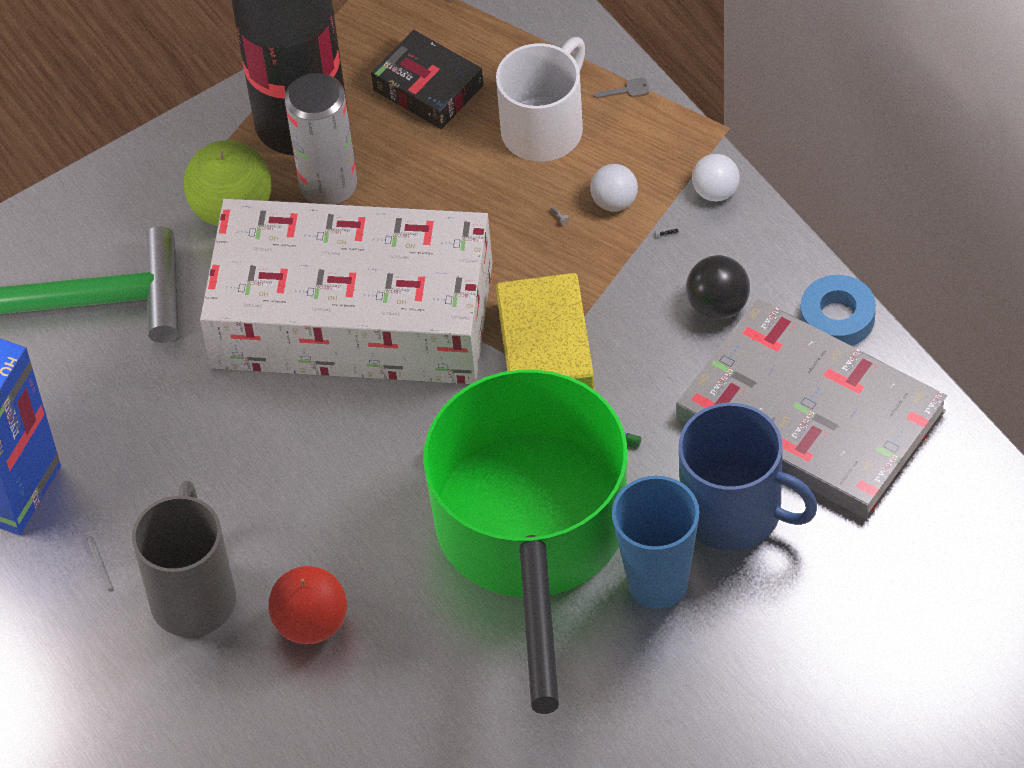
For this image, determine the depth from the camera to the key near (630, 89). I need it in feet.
10.6
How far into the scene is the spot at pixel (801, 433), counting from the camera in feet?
9.8
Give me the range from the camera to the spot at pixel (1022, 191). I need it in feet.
10.9
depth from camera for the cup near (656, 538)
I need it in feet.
9.6
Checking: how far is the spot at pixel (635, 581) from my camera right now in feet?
9.5
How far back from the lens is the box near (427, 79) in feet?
10.5
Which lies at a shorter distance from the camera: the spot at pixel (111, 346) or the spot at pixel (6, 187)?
spot at pixel (111, 346)
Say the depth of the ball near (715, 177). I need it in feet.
10.2
